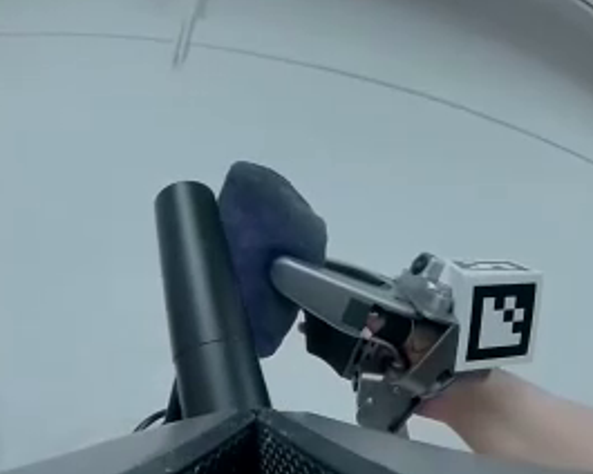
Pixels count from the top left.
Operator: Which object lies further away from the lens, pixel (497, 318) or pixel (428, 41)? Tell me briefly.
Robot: pixel (428, 41)
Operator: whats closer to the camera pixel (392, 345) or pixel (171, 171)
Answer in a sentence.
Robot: Pretty sure it's pixel (392, 345).
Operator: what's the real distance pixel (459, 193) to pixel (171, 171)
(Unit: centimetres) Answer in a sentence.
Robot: They're about 111.6 centimetres apart.
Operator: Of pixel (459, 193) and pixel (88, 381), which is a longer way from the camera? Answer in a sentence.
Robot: Pixel (459, 193) is further away.
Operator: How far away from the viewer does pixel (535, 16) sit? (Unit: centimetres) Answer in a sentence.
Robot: Pixel (535, 16) sits about 161.7 centimetres away.
